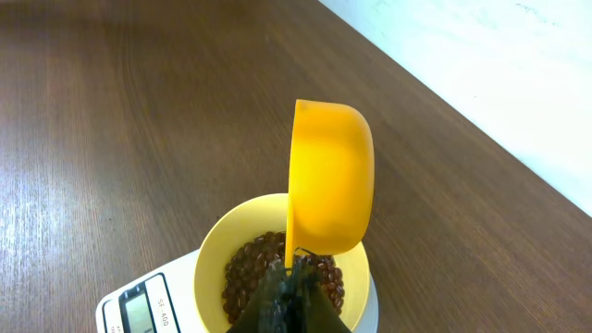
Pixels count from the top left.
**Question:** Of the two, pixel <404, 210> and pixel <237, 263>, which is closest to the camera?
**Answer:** pixel <237, 263>

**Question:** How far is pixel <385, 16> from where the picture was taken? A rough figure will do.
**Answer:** 49 cm

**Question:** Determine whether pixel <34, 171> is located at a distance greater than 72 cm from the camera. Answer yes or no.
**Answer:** no

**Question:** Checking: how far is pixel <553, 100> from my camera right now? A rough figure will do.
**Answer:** 32 cm

